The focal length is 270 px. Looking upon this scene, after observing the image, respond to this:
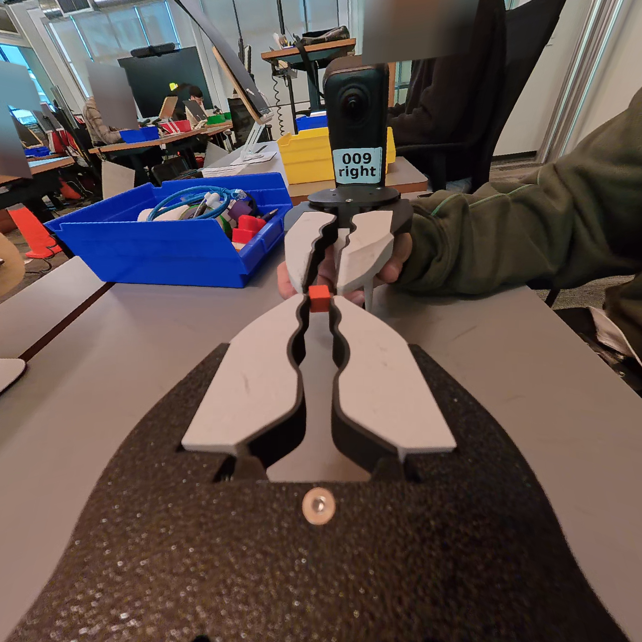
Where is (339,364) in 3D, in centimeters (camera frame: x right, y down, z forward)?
(0.7, 1.7, 10.5)

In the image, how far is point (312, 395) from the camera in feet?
0.763

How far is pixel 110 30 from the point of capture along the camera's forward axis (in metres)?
4.856

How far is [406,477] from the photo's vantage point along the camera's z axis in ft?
0.201

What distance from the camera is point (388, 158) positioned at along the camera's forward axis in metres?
0.676

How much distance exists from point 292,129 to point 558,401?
4.821m

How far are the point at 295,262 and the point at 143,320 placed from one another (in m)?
0.294

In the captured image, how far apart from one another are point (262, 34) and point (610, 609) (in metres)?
7.201

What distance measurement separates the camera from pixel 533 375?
8.71 inches

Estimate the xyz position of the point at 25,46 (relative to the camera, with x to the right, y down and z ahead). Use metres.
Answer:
(-5.143, -4.777, 4.684)

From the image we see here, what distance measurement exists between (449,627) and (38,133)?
646.9cm

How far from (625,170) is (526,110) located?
4.138m

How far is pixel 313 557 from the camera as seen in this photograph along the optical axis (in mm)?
43

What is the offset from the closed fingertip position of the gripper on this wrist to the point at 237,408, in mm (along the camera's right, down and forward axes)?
(-22, 34, -71)

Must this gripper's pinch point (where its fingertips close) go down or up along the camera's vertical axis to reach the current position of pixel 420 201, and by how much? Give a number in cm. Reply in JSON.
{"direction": "up", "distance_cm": 12.9}

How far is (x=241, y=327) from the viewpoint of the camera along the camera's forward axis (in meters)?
0.315

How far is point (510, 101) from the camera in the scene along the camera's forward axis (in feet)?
2.664

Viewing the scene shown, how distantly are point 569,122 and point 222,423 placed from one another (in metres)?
4.305

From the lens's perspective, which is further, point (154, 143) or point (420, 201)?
point (154, 143)

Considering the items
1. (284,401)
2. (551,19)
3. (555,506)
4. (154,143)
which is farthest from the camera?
(154,143)

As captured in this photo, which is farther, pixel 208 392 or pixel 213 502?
pixel 208 392

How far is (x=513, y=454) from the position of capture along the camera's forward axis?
0.200 feet

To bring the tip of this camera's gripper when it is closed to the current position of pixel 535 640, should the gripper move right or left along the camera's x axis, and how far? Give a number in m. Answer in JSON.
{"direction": "right", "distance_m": 0.029}

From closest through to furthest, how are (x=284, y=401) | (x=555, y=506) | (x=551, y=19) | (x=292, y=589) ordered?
(x=292, y=589)
(x=284, y=401)
(x=555, y=506)
(x=551, y=19)

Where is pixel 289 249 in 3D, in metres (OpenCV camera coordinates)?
(-0.019, -0.043, 0.163)

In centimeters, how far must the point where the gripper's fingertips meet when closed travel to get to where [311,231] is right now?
5.7

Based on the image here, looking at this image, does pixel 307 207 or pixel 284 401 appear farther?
pixel 307 207
